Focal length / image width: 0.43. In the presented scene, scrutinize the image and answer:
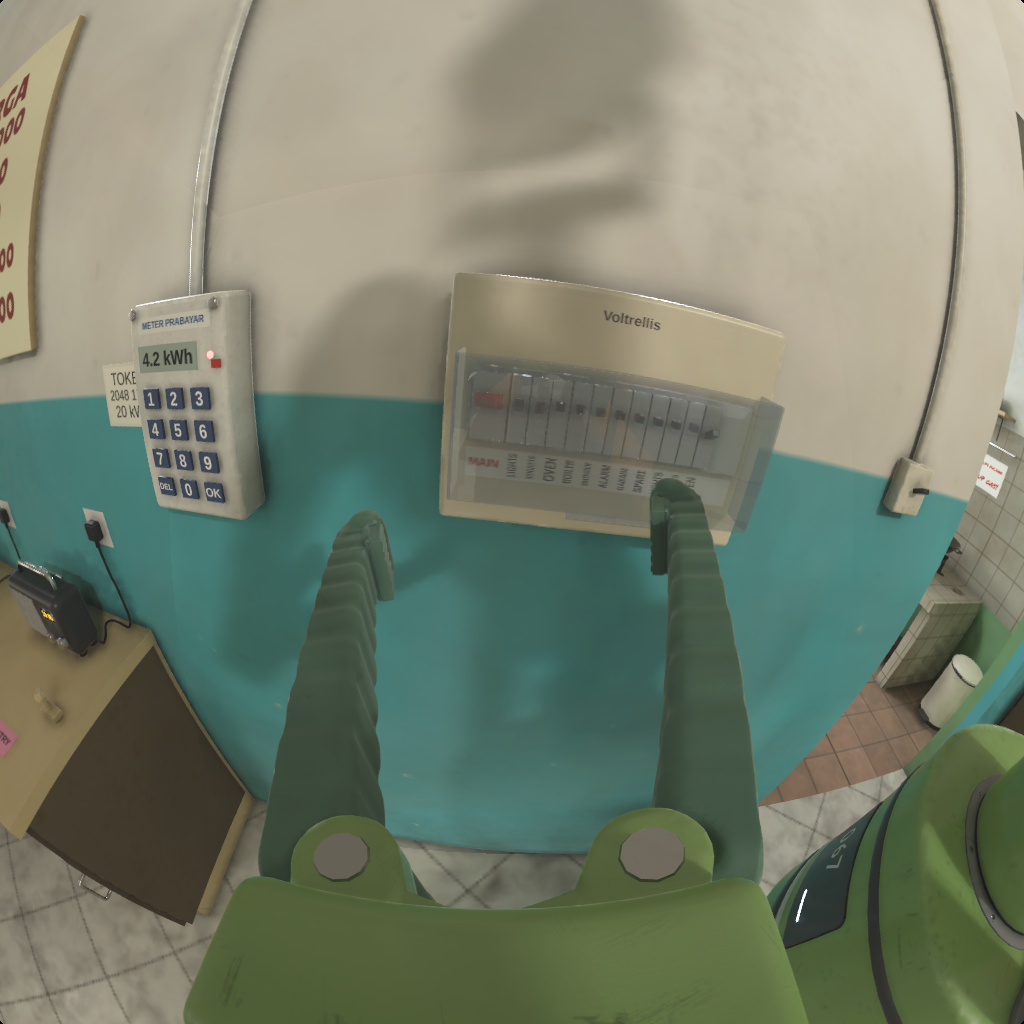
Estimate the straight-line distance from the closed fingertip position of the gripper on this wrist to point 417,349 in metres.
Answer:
0.292

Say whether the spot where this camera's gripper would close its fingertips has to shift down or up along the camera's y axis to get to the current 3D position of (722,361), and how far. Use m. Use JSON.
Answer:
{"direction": "up", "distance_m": 0.149}

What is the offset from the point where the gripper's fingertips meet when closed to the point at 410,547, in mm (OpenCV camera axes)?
(-134, 37, 317)

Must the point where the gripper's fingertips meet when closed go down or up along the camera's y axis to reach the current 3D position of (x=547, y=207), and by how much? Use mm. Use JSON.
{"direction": "up", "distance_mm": 314}

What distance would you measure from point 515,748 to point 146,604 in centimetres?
80.3

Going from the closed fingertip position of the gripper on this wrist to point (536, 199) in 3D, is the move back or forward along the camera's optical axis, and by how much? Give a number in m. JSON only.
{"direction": "forward", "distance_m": 0.125}

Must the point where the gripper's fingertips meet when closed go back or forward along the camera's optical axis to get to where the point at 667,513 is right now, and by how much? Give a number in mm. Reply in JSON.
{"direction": "back", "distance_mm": 48}

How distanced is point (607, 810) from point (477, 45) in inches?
55.74

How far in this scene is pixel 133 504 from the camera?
21.42 inches

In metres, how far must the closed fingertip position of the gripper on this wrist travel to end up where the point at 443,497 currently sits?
0.214

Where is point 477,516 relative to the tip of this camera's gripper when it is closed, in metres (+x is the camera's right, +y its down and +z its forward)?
(-0.039, -0.005, 0.208)

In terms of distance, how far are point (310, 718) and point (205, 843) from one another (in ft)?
4.428

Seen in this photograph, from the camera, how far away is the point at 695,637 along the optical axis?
0.326 ft

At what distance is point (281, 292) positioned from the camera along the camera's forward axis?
0.404 metres

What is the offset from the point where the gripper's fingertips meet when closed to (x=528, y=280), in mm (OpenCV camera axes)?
(11, -207, 102)

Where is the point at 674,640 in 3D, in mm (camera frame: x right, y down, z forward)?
(41, 33, 103)

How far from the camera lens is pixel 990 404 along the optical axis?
39.0 cm

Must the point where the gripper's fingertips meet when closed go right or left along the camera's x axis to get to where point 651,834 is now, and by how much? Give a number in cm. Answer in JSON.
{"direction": "right", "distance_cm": 1.6}

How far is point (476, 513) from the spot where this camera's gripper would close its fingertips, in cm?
21.0

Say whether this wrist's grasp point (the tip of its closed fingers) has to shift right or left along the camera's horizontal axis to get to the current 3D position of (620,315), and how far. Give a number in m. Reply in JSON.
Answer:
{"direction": "right", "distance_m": 0.091}
